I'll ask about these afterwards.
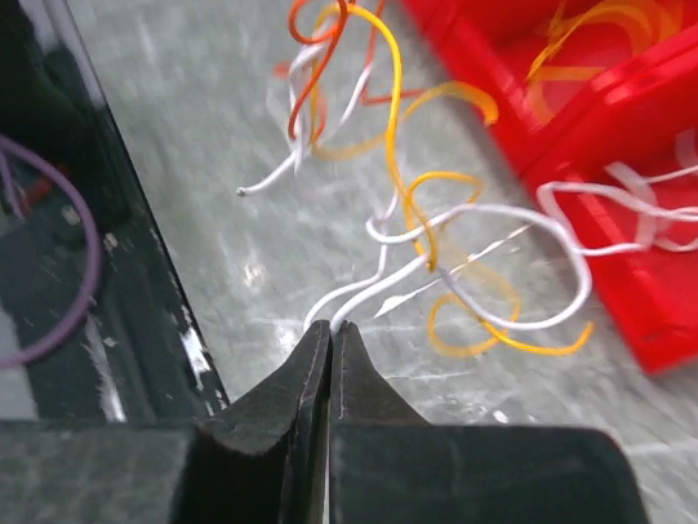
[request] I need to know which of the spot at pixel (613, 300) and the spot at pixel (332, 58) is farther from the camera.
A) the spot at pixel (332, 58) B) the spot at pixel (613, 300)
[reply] A)
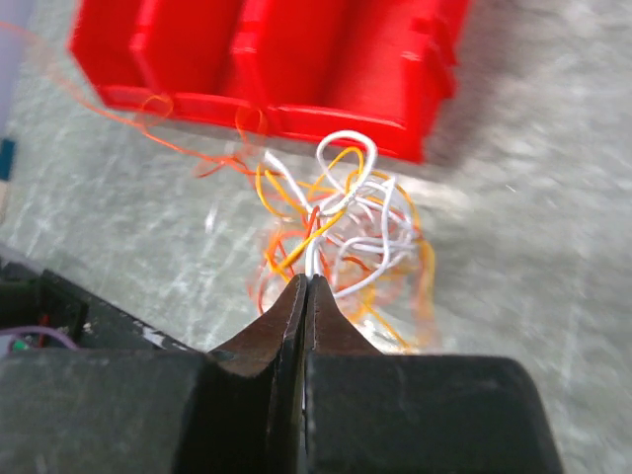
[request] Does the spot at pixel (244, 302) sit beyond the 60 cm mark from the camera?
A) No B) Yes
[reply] A)
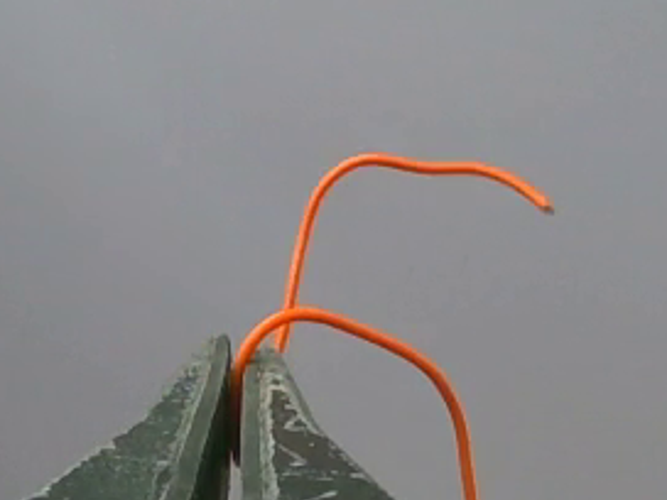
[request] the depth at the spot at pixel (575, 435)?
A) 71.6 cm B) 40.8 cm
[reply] A)
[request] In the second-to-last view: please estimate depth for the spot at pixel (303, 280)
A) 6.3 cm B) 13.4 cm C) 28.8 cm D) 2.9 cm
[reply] B)
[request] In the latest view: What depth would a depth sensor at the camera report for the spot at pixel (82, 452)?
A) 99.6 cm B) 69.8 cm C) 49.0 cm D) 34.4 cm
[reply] B)
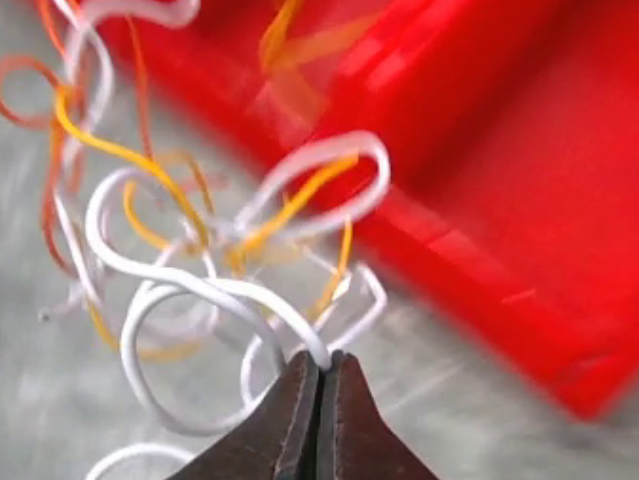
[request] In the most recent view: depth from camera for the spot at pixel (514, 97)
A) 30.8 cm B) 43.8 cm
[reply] A)
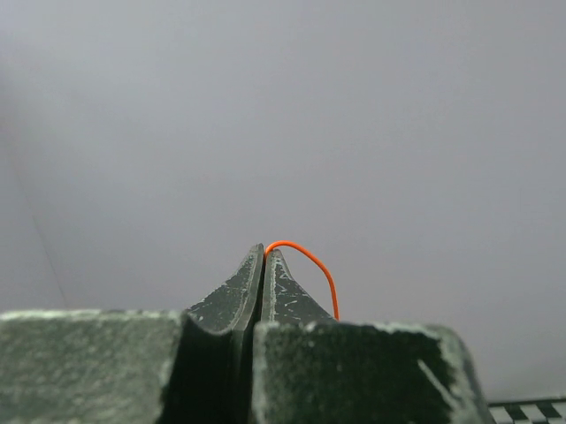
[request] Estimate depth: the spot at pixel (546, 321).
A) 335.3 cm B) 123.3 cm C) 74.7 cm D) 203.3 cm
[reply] C)
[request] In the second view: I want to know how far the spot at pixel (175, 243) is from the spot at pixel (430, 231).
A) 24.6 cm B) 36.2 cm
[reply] A)
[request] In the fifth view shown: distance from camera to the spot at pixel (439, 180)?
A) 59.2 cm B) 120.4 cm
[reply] A)
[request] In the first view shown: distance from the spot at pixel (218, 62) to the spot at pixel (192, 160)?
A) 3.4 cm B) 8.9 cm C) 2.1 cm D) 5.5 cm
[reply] B)
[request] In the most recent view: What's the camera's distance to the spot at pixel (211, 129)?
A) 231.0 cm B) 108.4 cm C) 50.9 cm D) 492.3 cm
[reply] C)
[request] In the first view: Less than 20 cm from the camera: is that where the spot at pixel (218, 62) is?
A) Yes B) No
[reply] B)
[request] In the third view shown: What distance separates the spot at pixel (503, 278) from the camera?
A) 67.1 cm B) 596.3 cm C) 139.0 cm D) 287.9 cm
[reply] A)
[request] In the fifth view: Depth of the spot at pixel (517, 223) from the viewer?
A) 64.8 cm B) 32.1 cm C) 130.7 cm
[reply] A)
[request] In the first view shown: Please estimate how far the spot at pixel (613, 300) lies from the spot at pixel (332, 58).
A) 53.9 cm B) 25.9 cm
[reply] B)
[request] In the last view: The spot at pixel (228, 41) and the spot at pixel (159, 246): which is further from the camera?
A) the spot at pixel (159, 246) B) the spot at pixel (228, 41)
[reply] A)
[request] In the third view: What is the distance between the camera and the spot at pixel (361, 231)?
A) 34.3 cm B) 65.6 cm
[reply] B)
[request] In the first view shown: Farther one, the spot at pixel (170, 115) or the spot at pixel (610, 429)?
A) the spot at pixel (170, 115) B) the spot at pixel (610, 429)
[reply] A)
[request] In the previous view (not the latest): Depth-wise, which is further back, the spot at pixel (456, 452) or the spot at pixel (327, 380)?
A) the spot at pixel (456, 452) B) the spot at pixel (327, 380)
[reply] A)
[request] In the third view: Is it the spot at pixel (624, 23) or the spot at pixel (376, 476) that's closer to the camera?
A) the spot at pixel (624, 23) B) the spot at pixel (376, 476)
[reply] A)
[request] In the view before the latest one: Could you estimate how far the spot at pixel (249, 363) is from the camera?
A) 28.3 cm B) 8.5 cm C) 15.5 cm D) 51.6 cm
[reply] A)
